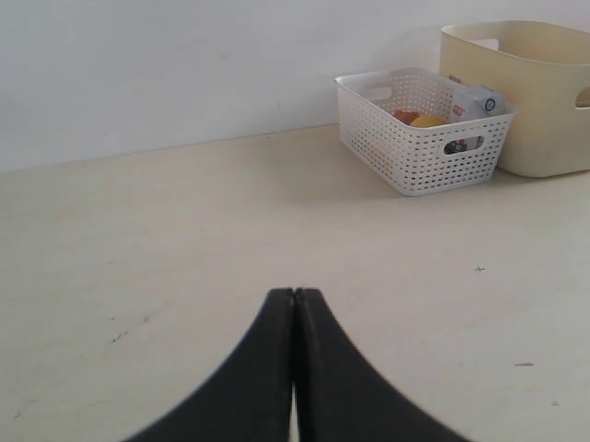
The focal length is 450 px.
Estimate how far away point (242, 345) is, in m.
0.086
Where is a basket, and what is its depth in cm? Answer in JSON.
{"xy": [407, 156], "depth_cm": 51.7}
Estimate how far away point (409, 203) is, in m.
0.531
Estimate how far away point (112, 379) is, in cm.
33.3
